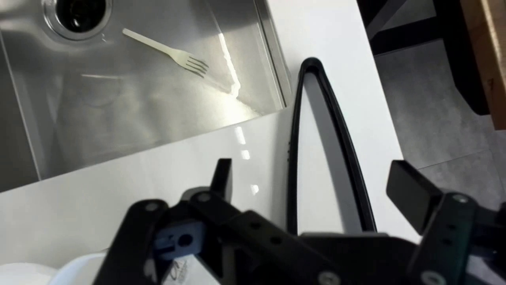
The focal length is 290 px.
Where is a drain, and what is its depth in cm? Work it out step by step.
Pixel: (76, 17)
Edges: (46, 20), (108, 20)
Size in pixels = 108 − 46 = 62 px
Actual size ≈ 10.9 cm
Depth = focal length × actual size / size in pixels = 290 × 10.9 / 62 = 51.0 cm
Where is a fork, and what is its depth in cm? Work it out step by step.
Pixel: (183, 57)
Edges: (138, 33), (206, 71)
Size in pixels = √((206 − 138)² + (71 − 33)²) = 78 px
Actual size ≈ 13.1 cm
Depth = focal length × actual size / size in pixels = 290 × 13.1 / 78 = 48.7 cm
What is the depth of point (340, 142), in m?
0.28
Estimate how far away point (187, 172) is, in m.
0.30
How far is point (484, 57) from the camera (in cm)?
32.6
